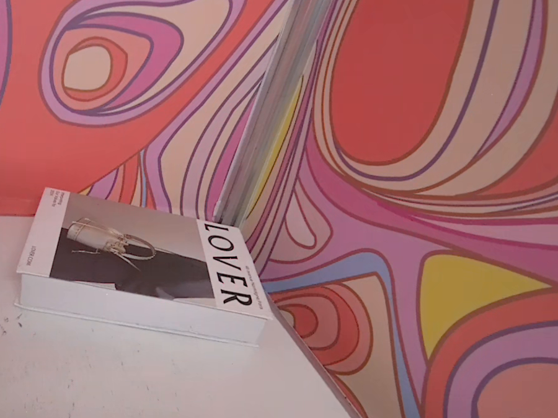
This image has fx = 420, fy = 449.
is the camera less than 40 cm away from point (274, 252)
No.
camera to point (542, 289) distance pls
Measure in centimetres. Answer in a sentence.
The scene depth at point (542, 289) is 38.7 cm.
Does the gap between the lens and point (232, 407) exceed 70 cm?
No.
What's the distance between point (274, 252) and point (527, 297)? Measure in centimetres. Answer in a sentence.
The 3D distance between point (274, 252) and point (527, 297) comes to 29.5 cm.
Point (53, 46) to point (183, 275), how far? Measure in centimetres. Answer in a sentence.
A straight line from point (53, 46) to point (183, 275) would be 29.4 cm long.
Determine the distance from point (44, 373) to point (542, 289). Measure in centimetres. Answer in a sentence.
Measured in 3D, the distance from point (44, 373) to point (542, 289) is 40.0 cm.
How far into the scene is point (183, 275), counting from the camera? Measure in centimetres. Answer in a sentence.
The z-distance from the camera to point (183, 275) is 45.0 cm.
